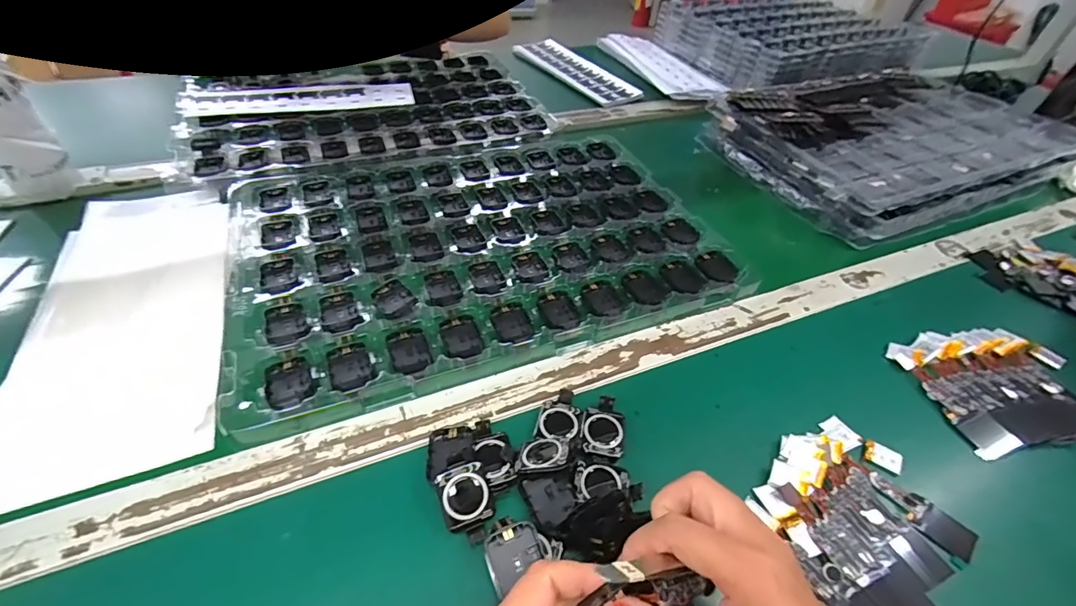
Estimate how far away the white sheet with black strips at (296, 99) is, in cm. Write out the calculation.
Endpoints: (176, 104), (414, 95)
Actual size ≈ 34.4 cm
Size in pixels = √((414 - 176)² + (104 - 95)²) = 238 px
Focal length ≈ 470 px
Distance = focal length · actual size / size in pixels = 470 · 34.4 / 238 = 67.9 cm
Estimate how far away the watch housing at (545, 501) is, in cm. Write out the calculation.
Endpoints: (529, 478), (550, 533)
Actual size ≈ 4.0 cm
Size in pixels = √((550 - 529)² + (533 - 478)²) = 59 px
Distance = focal length · actual size / size in pixels = 470 · 4.0 / 59 = 31.9 cm
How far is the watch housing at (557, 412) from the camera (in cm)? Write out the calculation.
Endpoints: (565, 389), (565, 442)
Actual size ≈ 4.1 cm
Size in pixels = 442 - 389 = 53 px
Distance = focal length · actual size / size in pixels = 470 · 4.1 / 53 = 36.4 cm
